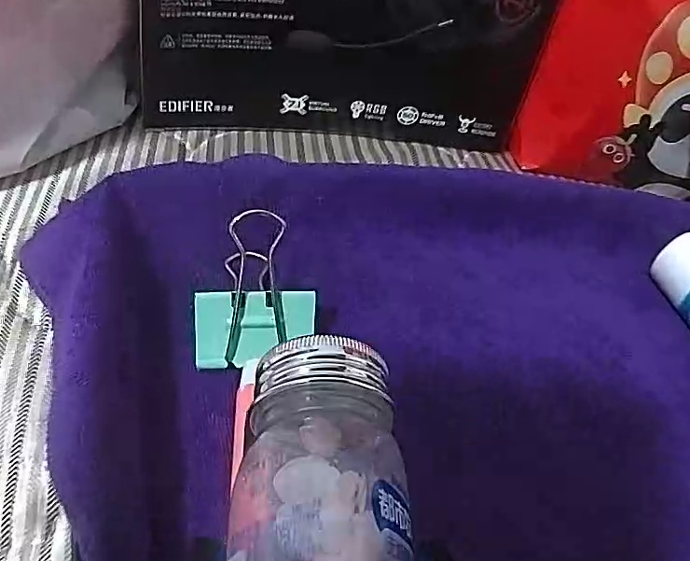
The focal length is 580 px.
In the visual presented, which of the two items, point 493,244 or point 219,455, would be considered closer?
point 219,455

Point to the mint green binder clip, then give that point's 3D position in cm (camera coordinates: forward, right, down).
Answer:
(256,325), at (19.4, -3.0, 1.5)

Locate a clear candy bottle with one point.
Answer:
(320,553)

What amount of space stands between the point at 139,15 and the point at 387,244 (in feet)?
0.571

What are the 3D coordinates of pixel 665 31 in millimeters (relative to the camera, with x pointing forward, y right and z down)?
(261, 173, -147)

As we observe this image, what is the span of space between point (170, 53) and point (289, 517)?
0.254 m

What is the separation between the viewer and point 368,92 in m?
0.305

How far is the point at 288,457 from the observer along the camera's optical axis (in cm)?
10.0

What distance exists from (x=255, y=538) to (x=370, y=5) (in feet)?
0.847

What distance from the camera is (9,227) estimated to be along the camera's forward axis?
23.9cm

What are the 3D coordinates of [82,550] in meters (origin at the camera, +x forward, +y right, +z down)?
(0.115, -0.063, 0.062)

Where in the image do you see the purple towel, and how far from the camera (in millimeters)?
[516,357], 222 millimeters

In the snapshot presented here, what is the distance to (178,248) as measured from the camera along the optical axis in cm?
21.4

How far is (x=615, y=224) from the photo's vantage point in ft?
0.897

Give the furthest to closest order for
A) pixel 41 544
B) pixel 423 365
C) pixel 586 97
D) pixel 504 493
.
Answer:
1. pixel 586 97
2. pixel 423 365
3. pixel 504 493
4. pixel 41 544

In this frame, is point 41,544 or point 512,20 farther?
point 512,20

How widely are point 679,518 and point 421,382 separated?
119mm

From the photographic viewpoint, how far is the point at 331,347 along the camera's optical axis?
0.396 feet

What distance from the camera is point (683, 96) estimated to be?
0.942ft

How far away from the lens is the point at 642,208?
0.275 metres
